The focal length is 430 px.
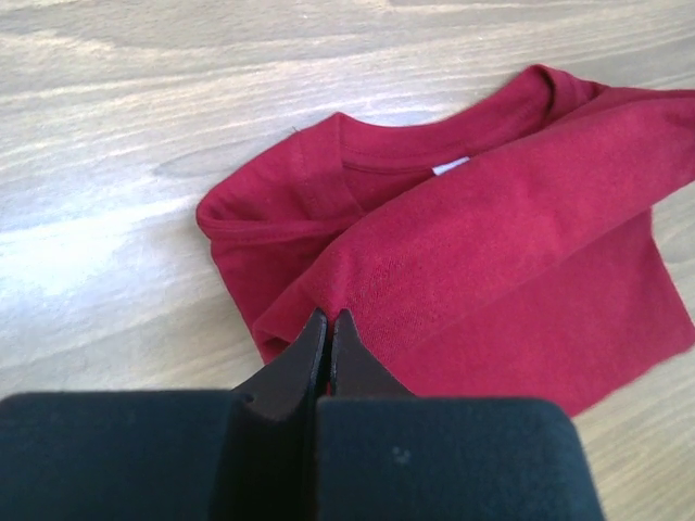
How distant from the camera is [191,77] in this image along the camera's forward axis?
0.20 metres

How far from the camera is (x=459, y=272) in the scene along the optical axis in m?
0.17

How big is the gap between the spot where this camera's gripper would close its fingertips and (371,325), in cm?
1.7

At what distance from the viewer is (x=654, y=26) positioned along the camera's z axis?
30.2 centimetres

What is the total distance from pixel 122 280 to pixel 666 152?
0.27m

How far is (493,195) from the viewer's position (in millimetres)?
180

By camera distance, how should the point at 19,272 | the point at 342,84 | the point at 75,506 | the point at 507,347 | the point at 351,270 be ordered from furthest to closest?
the point at 507,347 > the point at 342,84 > the point at 19,272 > the point at 351,270 > the point at 75,506

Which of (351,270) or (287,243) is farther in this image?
(287,243)

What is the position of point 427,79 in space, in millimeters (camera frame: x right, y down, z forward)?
(45, -108, 246)

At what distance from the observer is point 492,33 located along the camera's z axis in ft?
0.85

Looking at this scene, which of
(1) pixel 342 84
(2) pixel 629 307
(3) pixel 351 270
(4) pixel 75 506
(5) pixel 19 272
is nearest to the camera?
(4) pixel 75 506

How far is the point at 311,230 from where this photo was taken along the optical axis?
21.7cm

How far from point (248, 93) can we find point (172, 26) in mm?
45

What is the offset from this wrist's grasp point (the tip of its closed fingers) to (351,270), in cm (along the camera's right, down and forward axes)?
(0.7, -1.7, 0.6)

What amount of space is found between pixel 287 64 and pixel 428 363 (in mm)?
183

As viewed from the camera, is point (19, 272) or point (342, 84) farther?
point (342, 84)

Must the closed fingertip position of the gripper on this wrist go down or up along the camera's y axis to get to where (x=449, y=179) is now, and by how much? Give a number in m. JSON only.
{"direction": "up", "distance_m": 0.056}

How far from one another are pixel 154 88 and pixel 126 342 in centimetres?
12.2

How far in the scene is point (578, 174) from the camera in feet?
0.63

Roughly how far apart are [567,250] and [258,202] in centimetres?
14.8

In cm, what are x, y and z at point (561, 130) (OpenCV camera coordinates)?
(9.9, -6.3, 19.8)

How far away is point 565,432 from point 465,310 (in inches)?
5.66

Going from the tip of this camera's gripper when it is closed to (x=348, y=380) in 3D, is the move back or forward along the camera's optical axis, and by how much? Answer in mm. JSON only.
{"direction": "back", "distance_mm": 64}

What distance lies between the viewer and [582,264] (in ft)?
0.95

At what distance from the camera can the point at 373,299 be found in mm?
157

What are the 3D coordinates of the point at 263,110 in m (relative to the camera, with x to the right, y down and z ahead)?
(-0.045, -0.080, 0.217)

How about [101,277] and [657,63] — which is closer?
[101,277]
